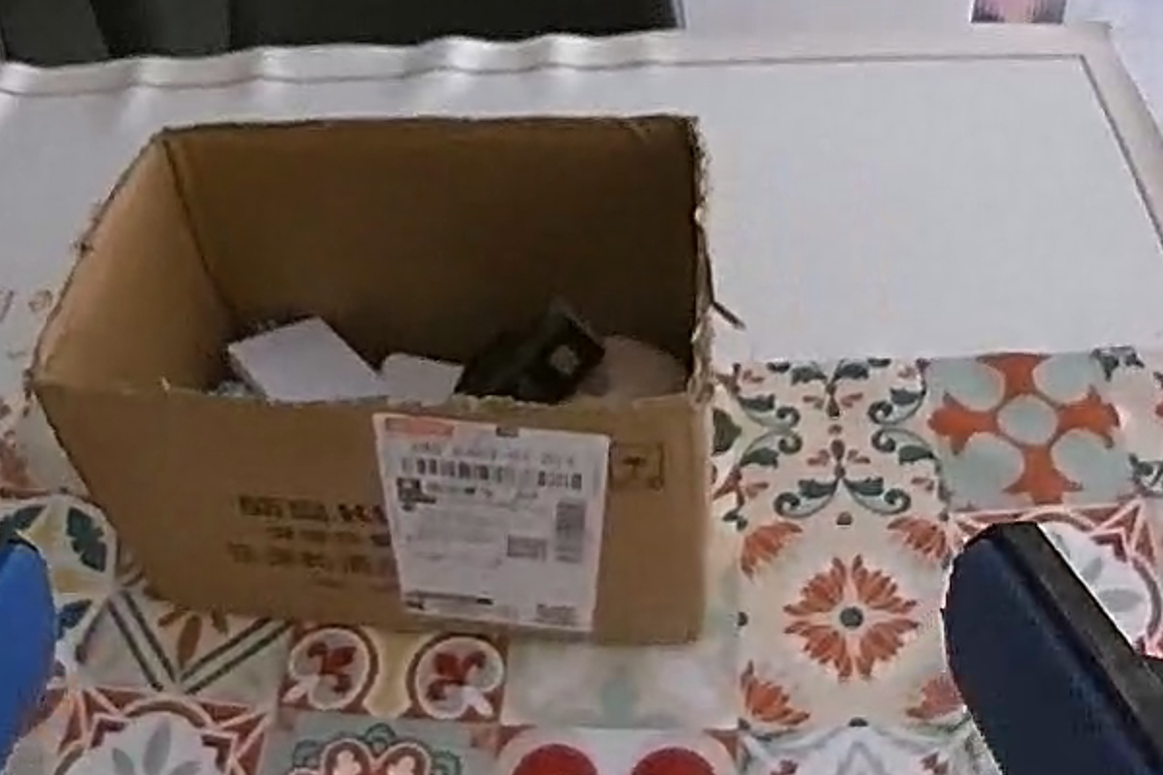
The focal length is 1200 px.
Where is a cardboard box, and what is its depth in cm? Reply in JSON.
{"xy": [421, 235], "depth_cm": 50.9}
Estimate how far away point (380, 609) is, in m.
0.452
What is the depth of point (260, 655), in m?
0.464
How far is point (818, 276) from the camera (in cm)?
59.4
